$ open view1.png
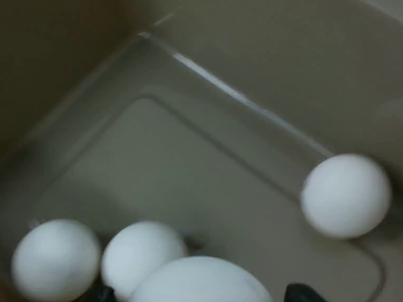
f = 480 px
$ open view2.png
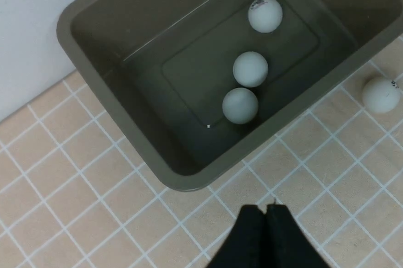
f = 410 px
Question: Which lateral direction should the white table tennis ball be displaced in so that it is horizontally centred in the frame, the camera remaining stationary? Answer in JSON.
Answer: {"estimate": "left"}

